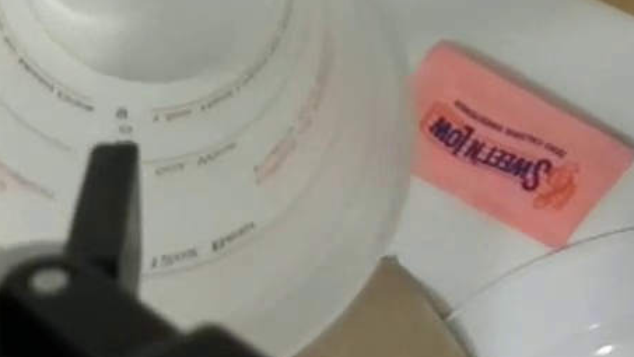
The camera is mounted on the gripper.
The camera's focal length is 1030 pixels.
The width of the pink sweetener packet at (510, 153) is 3.4 cm.
